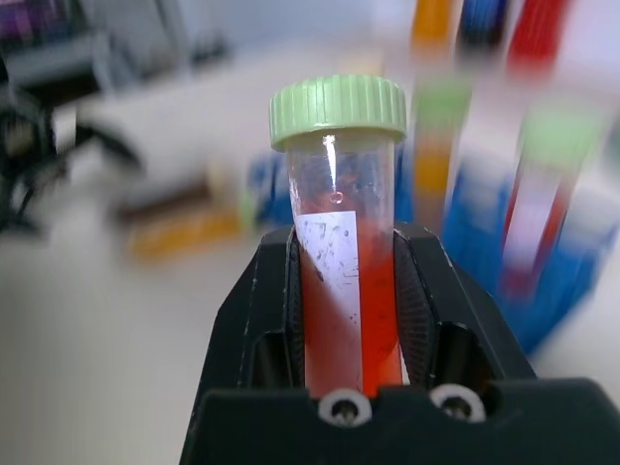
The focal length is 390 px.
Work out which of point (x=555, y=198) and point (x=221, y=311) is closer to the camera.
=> point (x=221, y=311)
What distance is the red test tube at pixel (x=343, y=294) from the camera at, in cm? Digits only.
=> 8.6
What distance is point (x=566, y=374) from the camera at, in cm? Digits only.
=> 21.4
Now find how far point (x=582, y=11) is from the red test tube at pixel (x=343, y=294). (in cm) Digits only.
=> 63.4
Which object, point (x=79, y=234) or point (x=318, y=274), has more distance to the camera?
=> point (x=79, y=234)
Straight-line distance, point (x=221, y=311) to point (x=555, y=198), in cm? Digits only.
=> 17.9
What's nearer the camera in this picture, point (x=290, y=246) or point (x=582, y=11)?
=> point (x=290, y=246)
